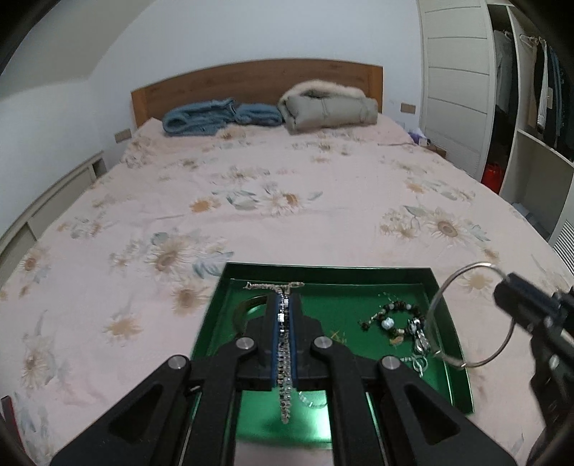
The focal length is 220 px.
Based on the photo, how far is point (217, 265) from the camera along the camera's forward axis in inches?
13.43

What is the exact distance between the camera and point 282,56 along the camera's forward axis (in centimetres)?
111.2

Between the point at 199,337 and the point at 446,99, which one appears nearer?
the point at 199,337

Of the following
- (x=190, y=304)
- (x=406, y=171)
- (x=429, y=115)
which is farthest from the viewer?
(x=429, y=115)

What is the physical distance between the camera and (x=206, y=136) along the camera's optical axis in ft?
3.38

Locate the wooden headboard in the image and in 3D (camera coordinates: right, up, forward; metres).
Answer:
(251, 77), at (-0.222, 1.096, 1.164)

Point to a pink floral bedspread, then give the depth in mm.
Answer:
[287,200], 488 mm

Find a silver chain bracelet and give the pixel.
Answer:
(285,373)

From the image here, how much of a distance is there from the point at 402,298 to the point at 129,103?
76.88 inches

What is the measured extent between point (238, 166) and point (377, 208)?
1.535 feet

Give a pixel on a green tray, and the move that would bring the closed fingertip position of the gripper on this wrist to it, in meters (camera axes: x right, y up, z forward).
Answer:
[450,343], offset (0.201, -0.089, 0.057)

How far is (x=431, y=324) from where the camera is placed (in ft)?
0.76

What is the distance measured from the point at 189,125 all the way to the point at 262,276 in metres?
1.08

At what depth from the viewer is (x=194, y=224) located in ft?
1.44

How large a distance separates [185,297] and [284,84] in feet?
4.85

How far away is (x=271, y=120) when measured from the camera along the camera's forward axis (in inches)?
42.93

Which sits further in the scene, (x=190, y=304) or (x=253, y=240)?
(x=253, y=240)

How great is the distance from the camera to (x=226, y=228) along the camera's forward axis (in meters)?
0.42

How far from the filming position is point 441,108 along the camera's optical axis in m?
1.20

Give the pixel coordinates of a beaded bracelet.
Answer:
(393, 322)

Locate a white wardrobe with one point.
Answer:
(456, 82)

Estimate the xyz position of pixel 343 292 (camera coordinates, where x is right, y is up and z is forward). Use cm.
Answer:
(8.1, -6.9, 28.9)

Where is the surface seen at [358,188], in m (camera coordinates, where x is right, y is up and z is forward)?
(0.188, 0.134, 0.525)
